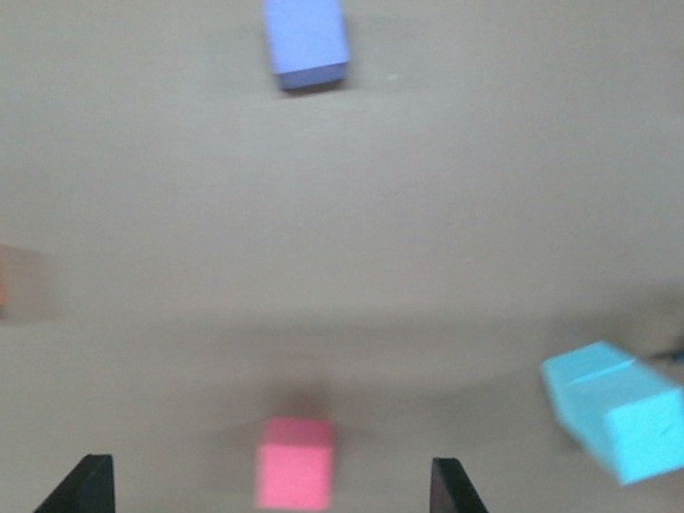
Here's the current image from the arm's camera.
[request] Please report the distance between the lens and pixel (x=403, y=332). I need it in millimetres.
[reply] The depth is 512 mm.
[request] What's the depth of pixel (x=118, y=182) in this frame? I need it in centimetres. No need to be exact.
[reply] 49 cm or so.
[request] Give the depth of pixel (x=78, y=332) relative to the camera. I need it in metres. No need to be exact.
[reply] Roughly 0.50 m from the viewpoint.
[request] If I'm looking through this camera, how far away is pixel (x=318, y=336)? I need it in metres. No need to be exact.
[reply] It's roughly 0.51 m from the lens.
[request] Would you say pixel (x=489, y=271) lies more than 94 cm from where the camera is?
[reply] nope
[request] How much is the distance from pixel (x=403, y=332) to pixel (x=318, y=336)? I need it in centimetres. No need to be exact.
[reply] Looks like 8 cm.
